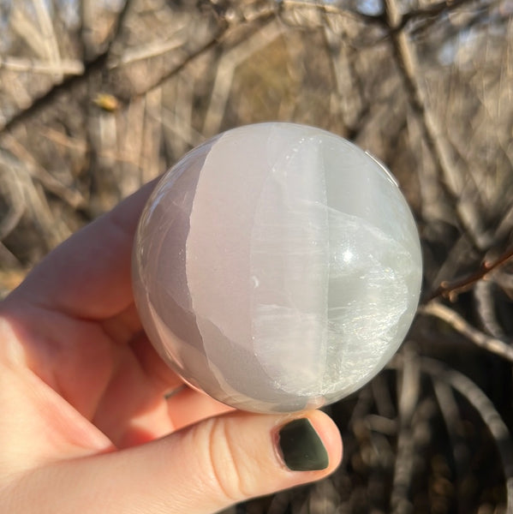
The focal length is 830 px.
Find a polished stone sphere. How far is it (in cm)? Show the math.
Position in the image: (277, 266)
Endpoints: (185, 379), (370, 156)
Size in pixels = sqrt((370 - 185)^2 + (379 - 156)^2) = 290 px
True size: about 6.4 cm
Depth = focal length * true size / size in pixels = 830 * 6.4 / 290 = 18.3 cm
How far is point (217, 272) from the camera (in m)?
0.178
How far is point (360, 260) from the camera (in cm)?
18.0
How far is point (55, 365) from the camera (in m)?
0.226
